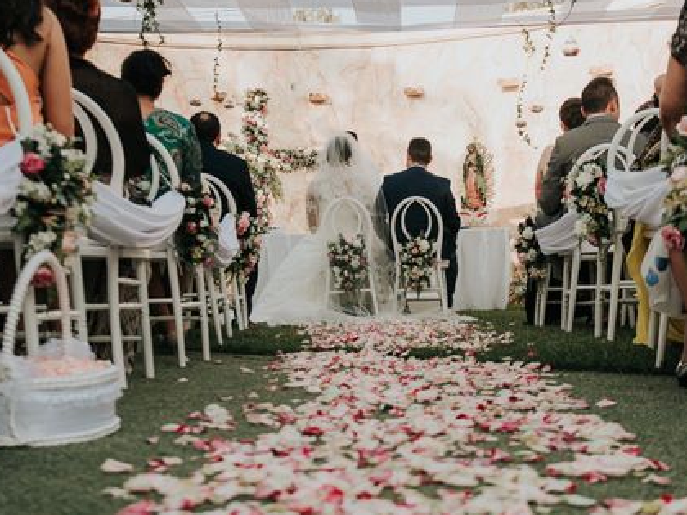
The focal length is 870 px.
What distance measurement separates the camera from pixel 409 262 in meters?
6.76

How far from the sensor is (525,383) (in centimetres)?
271

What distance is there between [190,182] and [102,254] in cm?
122

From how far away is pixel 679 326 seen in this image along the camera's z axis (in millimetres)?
3269

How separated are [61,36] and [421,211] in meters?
4.74

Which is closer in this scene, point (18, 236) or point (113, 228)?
point (18, 236)

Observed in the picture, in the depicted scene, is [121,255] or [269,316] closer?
[121,255]

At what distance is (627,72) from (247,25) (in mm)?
5015

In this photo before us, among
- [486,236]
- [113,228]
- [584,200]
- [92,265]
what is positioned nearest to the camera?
[113,228]

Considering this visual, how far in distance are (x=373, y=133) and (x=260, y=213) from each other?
20.8ft

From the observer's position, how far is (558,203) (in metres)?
4.98

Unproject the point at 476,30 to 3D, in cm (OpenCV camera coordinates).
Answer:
(185, -316, 1204)

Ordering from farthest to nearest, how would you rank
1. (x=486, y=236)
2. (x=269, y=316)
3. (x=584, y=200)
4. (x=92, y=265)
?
(x=486, y=236) > (x=269, y=316) > (x=584, y=200) > (x=92, y=265)

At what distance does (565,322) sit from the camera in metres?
4.94

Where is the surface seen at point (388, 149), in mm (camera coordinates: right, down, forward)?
(643, -1538, 12382)

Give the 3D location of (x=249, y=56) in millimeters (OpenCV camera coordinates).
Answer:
(-1322, -2833, 12296)

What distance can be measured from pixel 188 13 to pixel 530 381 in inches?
350

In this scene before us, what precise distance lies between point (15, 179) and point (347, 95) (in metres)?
10.6

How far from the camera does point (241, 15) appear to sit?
35.2 ft

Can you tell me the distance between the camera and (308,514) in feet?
4.31

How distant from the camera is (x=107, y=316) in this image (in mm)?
3313

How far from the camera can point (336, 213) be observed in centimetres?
652
